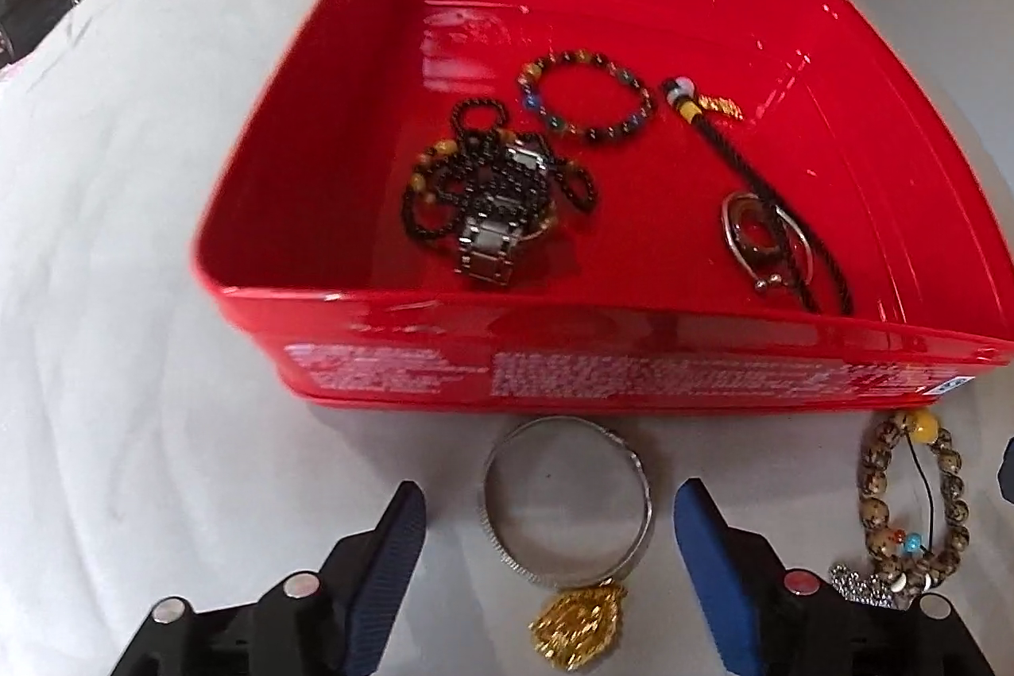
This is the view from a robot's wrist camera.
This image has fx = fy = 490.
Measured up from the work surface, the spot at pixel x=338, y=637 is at 5.2 centimeters.
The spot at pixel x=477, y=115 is 0.0 centimeters above the work surface.
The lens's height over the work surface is 13.4 centimeters.
